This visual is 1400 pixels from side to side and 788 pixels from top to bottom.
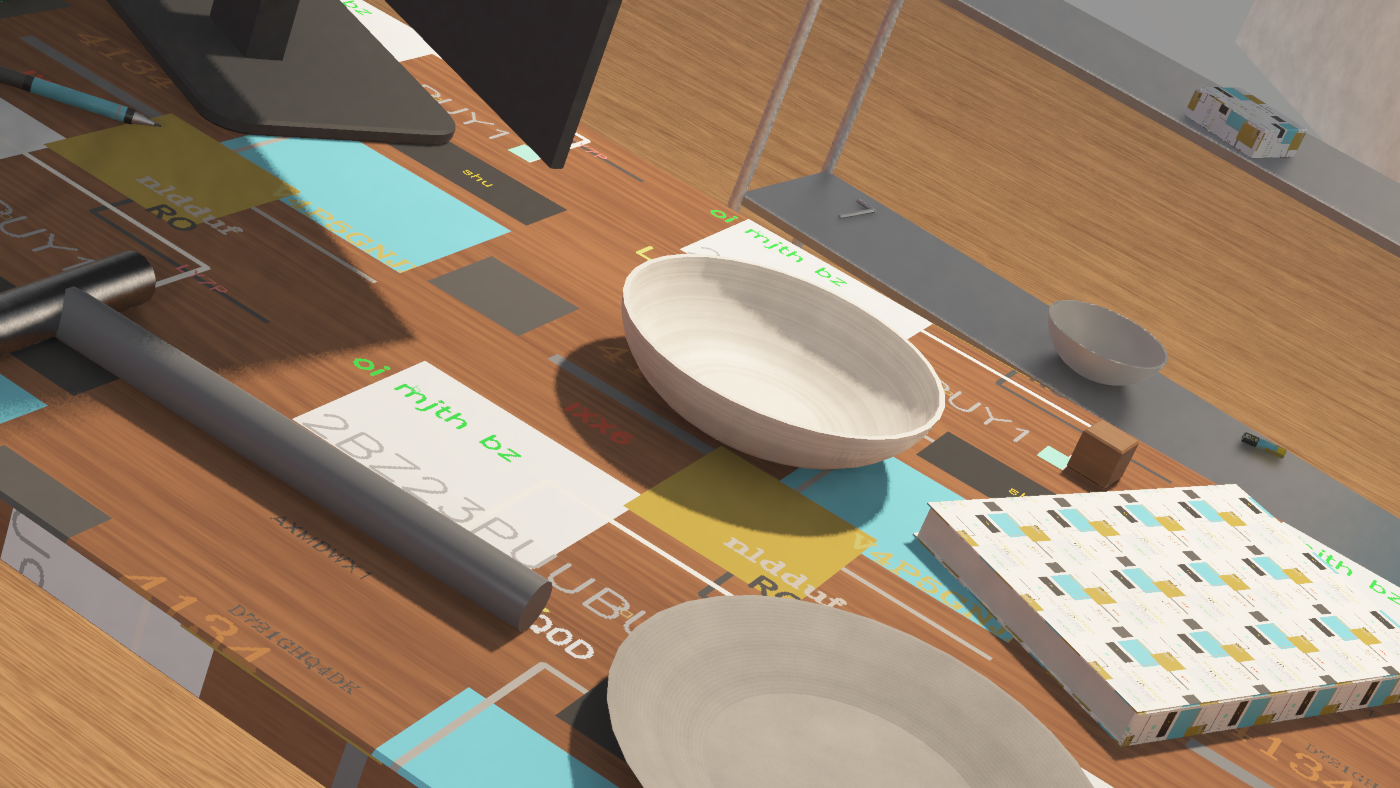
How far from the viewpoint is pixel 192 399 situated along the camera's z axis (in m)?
1.041

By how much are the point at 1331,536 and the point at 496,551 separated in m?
1.382

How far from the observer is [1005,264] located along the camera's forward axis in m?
4.202

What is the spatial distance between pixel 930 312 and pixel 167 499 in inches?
55.78

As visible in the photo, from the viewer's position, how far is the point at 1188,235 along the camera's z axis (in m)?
4.686

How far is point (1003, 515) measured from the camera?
1.210 metres

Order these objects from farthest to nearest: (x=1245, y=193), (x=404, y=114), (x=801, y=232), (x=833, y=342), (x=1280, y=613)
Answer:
1. (x=1245, y=193)
2. (x=801, y=232)
3. (x=404, y=114)
4. (x=833, y=342)
5. (x=1280, y=613)

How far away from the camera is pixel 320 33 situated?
58.26 inches

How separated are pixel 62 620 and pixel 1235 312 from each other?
8.586ft

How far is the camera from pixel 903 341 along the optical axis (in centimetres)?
128.8

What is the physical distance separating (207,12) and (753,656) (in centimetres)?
63.3

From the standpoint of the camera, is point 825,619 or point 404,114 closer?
point 825,619

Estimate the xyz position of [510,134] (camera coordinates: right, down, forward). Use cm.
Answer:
(-11.9, -16.3, 147.2)

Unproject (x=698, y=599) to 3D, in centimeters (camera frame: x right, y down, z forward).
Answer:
(-0.1, 9.1, 103.6)

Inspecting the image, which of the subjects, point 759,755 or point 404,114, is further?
point 404,114

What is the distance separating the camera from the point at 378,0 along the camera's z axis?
425.3cm

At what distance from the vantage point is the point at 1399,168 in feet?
17.366
